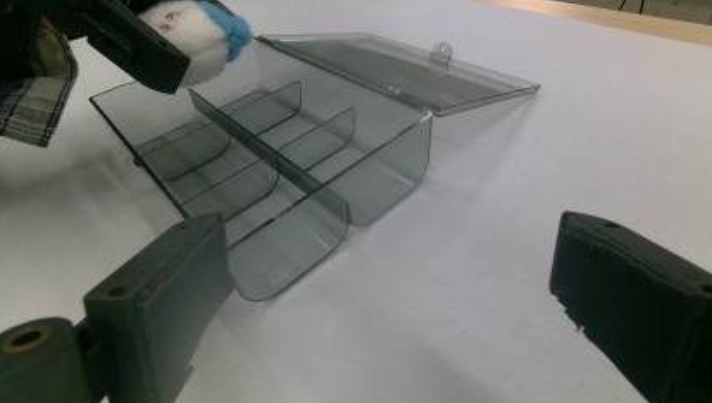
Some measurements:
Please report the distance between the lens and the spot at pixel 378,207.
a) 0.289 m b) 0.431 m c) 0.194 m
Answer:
c
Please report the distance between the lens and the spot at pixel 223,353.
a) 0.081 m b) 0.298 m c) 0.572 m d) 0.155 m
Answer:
d
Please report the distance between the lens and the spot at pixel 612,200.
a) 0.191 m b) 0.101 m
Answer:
a
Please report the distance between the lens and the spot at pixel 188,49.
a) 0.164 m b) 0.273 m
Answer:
a
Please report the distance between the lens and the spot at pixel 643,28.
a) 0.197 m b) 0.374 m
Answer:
b
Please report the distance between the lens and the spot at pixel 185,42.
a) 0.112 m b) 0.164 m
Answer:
b
